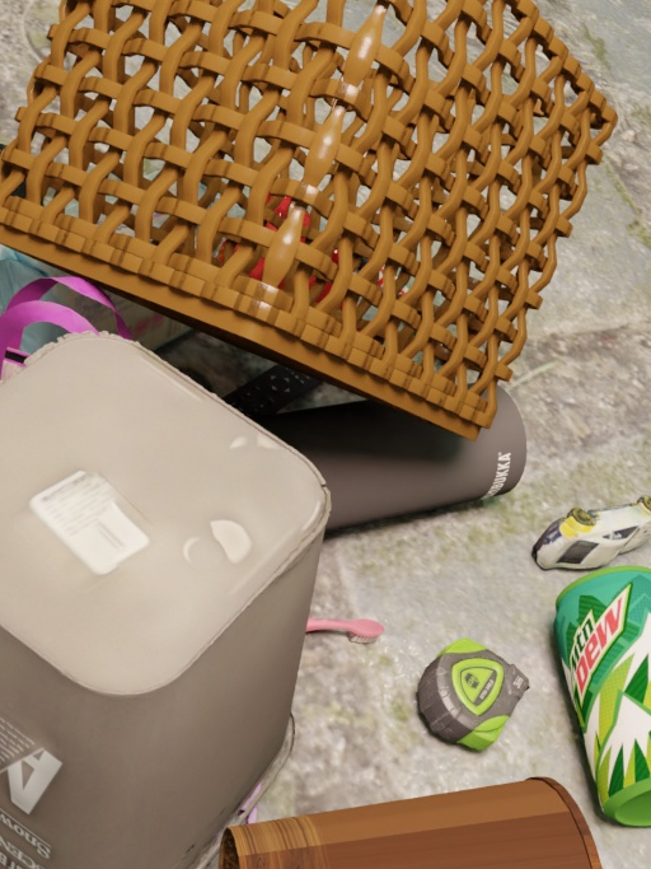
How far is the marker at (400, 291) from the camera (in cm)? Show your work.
Opposite edges: (357, 269), (444, 300)
Physical span parallel to the image plane ≈ 7.4 cm
Span in the image = √((444 - 357)² + (300 - 269)²) = 92 px
Focal length ≈ 1170 px
Distance from the camera = focal length · physical span / span in the image = 1170 · 7.4 / 92 = 94.1 cm
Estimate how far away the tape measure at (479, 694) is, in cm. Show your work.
Opposite edges: (493, 652), (439, 739)
Physical span parallel to the image plane ≈ 6.3 cm
Span in the image = √((493 - 439)² + (739 - 652)²) = 102 px
Distance from the camera = focal length · physical span / span in the image = 1170 · 6.3 / 102 = 72.3 cm
